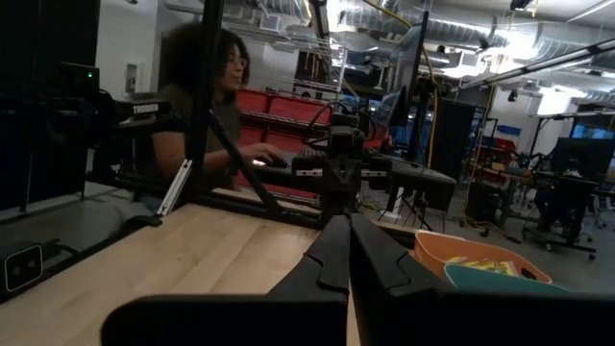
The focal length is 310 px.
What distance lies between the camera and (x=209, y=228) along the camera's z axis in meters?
0.66

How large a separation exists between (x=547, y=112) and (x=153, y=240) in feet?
20.59

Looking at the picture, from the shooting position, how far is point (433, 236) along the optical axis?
0.63 meters

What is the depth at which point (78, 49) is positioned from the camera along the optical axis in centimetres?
256.7

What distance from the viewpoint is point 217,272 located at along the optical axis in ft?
1.61

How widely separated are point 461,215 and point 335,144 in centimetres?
472.7

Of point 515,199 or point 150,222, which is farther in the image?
point 515,199

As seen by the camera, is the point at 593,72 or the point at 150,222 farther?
the point at 593,72

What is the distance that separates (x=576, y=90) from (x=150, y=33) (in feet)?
21.86

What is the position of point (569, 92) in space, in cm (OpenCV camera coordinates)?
(418.9, -134.1, 499.7)

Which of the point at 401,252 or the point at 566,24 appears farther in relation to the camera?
the point at 566,24

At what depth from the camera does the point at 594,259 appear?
375.2 cm

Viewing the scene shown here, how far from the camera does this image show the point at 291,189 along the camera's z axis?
3.710ft

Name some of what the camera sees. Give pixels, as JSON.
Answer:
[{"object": "person", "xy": [227, 117]}]

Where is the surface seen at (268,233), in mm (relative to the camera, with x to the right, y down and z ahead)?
(-92, 127, 691)

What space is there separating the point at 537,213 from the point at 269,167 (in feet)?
16.62

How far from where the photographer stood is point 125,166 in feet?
2.74

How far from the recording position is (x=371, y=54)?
498.0 centimetres
